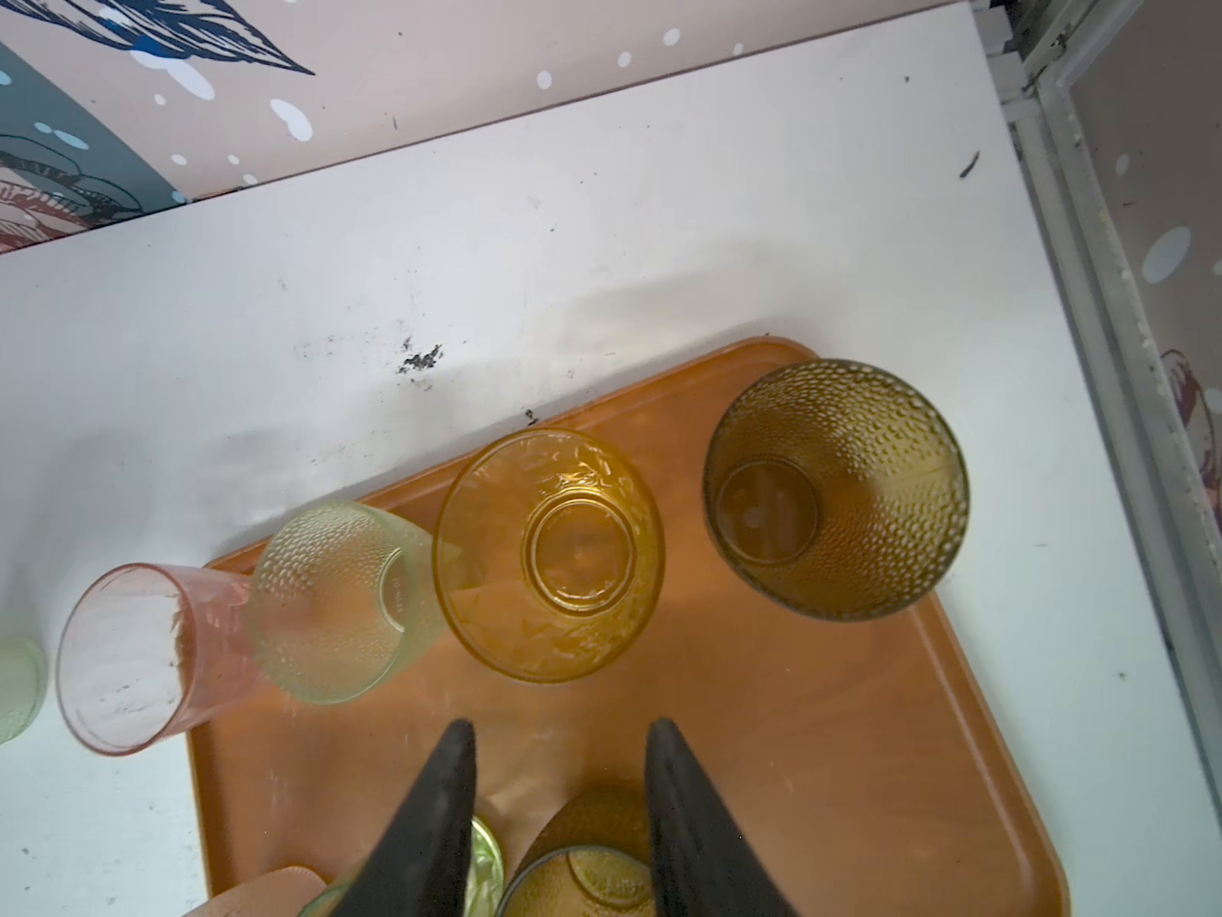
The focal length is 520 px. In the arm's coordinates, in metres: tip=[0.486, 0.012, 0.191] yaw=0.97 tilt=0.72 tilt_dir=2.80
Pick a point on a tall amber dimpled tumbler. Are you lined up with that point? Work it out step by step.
Tall amber dimpled tumbler: pixel (835, 469)
Spot straight below the gripper: (609, 670)
Offset right in the picture ≈ 0.095 m
Offset up in the picture ≈ 0.071 m
Picture right, in the arm's axes = (cos(yaw), sin(yaw)) = (cos(0.97), sin(0.97)) = (0.565, 0.825)
Picture up, in the arm's axes = (-sin(yaw), cos(yaw)) = (-0.825, 0.565)
Move = offset right · picture right + offset up · picture up = 0.095 · (0.565, 0.825) + 0.071 · (-0.825, 0.565) = (-0.005, 0.118) m
Target = tip + move = (0.486, 0.012) + (-0.005, 0.118) = (0.481, 0.130) m
Distance to move = √((-0.005)² + 0.118²) = 0.118 m
Lined up (within 0.02 m)? 0.118 ≥ 0.02, so no
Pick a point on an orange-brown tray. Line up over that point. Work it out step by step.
Orange-brown tray: pixel (835, 720)
Spot straight below the gripper: (609, 670)
Offset right in the picture ≈ 0.091 m
Offset up in the picture ≈ -0.032 m
Picture right, in the arm's axes = (cos(yaw), sin(yaw)) = (cos(0.97), sin(0.97)) = (0.565, 0.825)
Picture up, in the arm's axes = (-sin(yaw), cos(yaw)) = (-0.825, 0.565)
Move = offset right · picture right + offset up · picture up = 0.091 · (0.565, 0.825) + (-0.032) · (-0.825, 0.565) = (0.078, 0.057) m
Target = tip + move = (0.486, 0.012) + (0.078, 0.057) = (0.564, 0.069) m
Distance to move = √(0.078² + 0.057²) = 0.097 m
Lined up already (within 0.02 m)? 0.097 ≥ 0.02, so no
